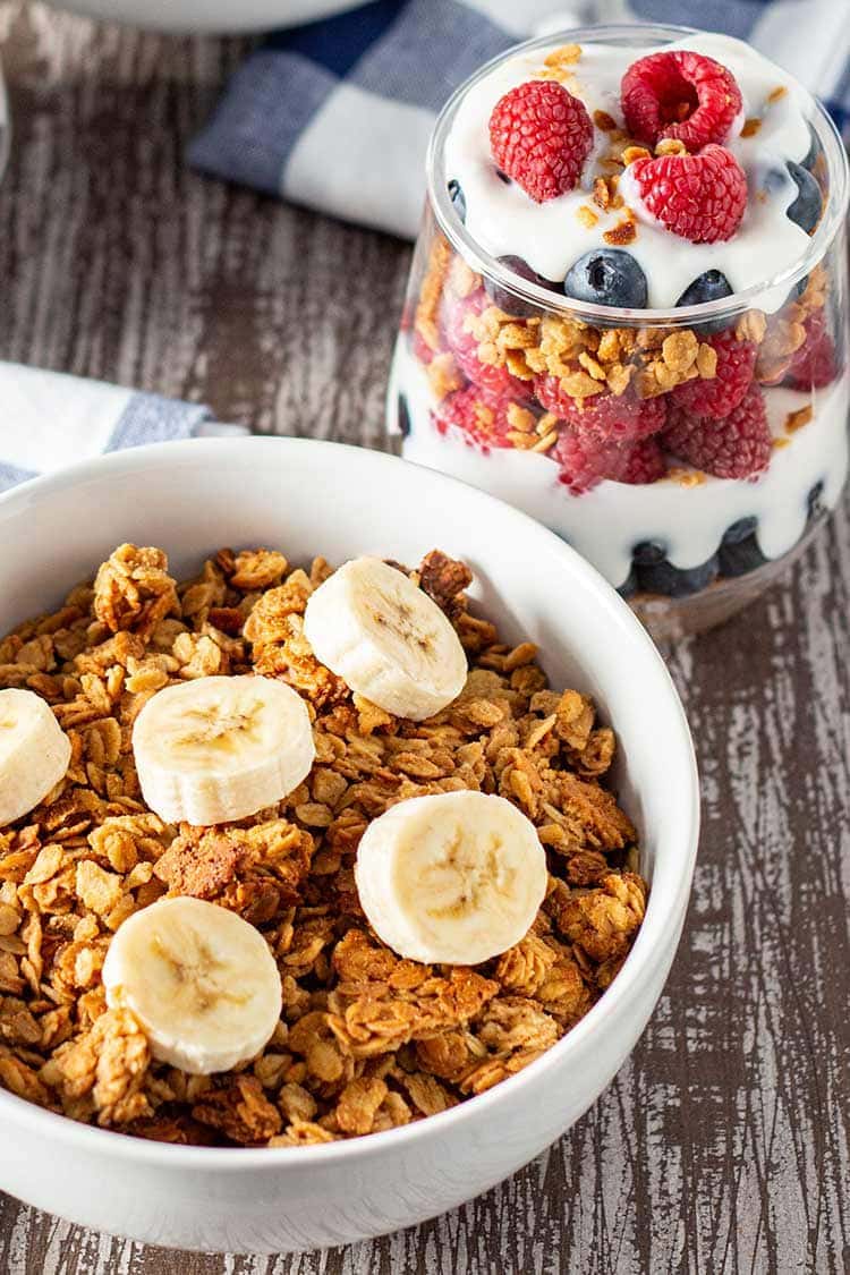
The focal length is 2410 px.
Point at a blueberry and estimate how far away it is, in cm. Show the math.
Pixel: (606, 279)
Opposite edges: (567, 273), (645, 286)
Apparent size = √((645 - 567)² + (286 - 273)²) = 79 px
Real size ≈ 1.4 cm
Distance = focal length · real size / apparent size = 2410 · 1.4 / 79 = 42.7 cm
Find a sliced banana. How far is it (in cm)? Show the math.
Pixel: (451, 876)
Opposite edges: (357, 884), (545, 868)
Apparent size = √((545 - 357)² + (884 - 868)²) = 189 px
Real size ≈ 3.1 cm
Distance = focal length · real size / apparent size = 2410 · 3.1 / 189 = 39.5 cm
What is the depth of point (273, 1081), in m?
0.391
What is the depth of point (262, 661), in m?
0.438
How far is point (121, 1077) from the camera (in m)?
0.379
